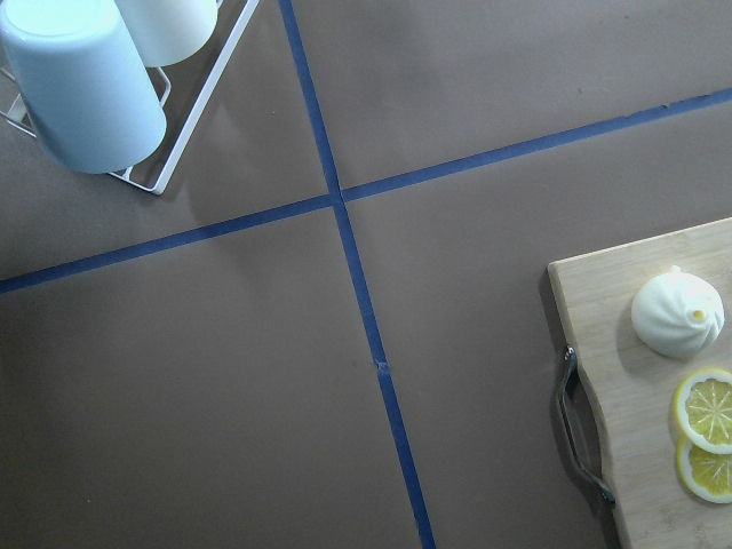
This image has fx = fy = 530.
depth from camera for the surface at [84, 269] ~41.2 centimetres
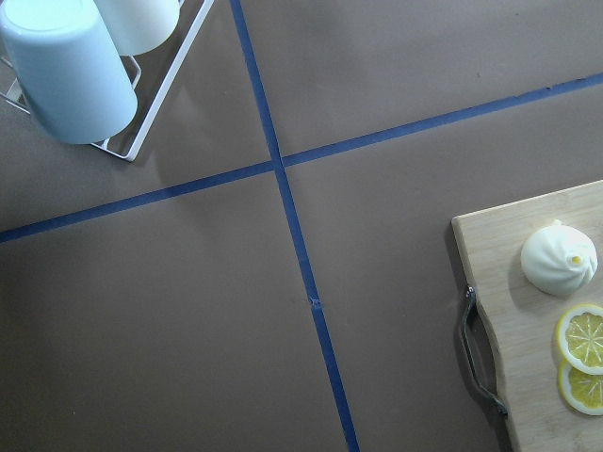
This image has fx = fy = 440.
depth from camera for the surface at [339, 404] ~39.5 centimetres
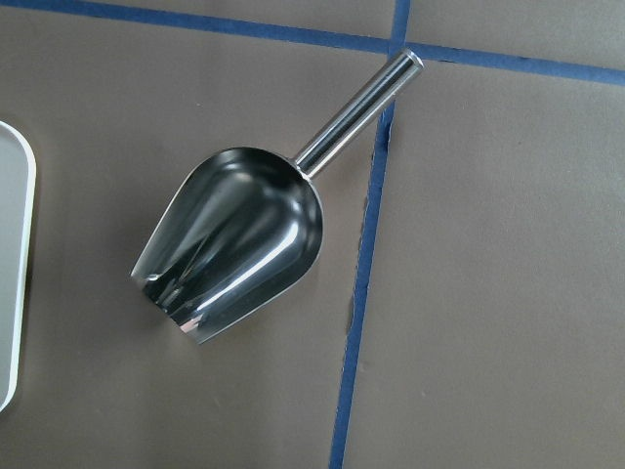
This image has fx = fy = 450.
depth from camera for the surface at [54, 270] ~33.1 centimetres
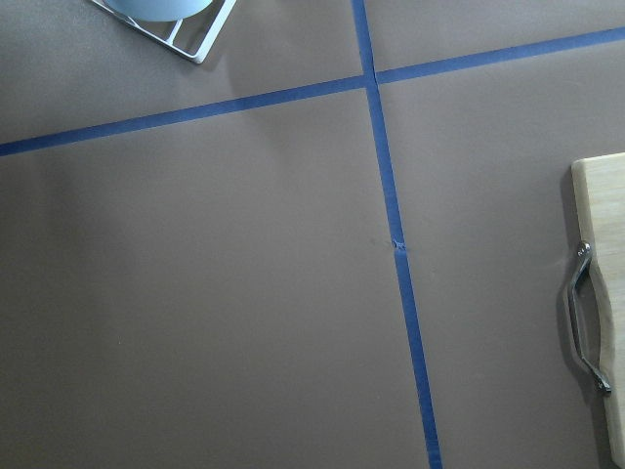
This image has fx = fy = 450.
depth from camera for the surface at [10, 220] ~37.7 centimetres
